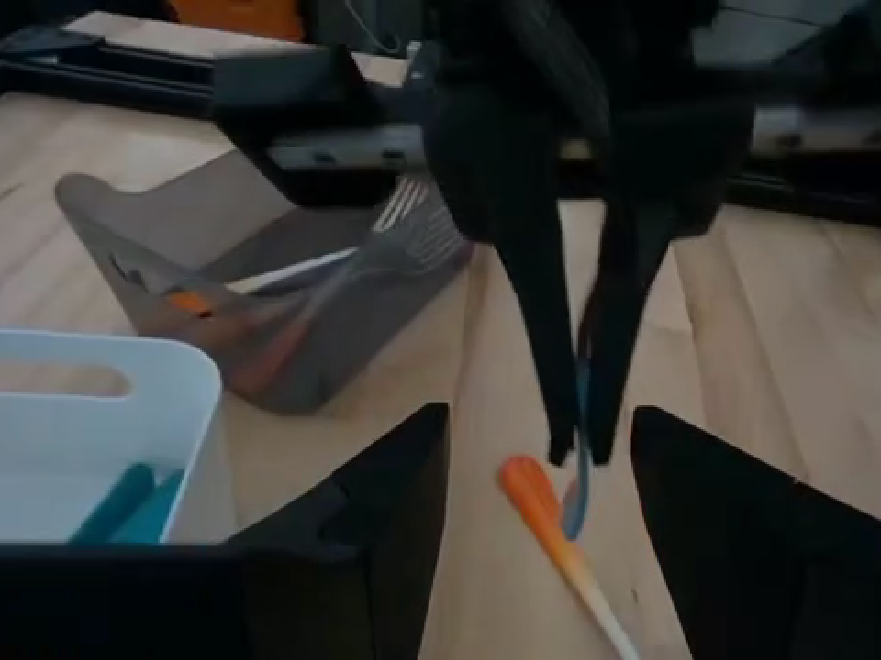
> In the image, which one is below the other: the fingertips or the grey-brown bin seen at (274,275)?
The fingertips.
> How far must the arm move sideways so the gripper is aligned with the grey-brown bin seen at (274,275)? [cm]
13.7 cm to the left.
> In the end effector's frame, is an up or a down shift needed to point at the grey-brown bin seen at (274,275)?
Down.
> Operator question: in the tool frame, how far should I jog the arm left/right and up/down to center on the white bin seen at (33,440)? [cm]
19.1 cm to the left, 6.2 cm down.
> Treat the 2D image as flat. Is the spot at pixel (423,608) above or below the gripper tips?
Below.
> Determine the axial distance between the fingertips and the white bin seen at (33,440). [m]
Approx. 0.105 m.
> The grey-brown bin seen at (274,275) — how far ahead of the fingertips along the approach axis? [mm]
Approx. 231 mm.
